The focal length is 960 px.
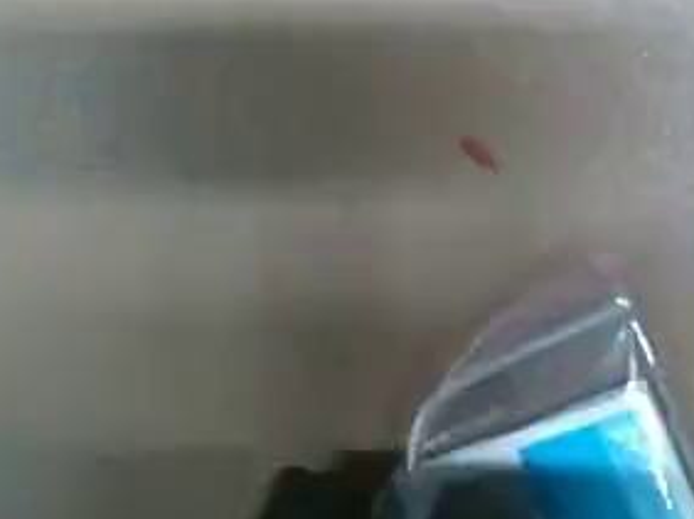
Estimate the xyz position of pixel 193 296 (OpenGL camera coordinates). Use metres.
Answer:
(-0.027, -0.006, -0.173)

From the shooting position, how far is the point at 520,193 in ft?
0.526

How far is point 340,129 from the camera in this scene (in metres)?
0.164

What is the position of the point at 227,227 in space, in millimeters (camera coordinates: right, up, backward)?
(-20, 6, -170)

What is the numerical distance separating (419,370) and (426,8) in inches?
2.45

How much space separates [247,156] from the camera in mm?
167

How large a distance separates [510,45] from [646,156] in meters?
0.030

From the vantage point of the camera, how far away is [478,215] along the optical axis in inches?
6.38

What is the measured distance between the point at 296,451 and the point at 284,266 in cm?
3.4

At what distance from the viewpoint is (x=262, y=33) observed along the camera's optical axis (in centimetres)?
16.3

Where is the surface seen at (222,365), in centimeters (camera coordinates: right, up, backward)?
(-2.2, -1.9, -17.4)

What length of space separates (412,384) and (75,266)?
6.3 cm

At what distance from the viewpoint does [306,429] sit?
0.174 meters

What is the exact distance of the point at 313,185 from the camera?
0.166 m

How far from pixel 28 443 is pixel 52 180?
0.160 feet

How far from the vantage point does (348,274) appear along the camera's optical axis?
16.7cm

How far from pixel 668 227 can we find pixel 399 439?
0.060 m

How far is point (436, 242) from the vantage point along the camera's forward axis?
0.538ft
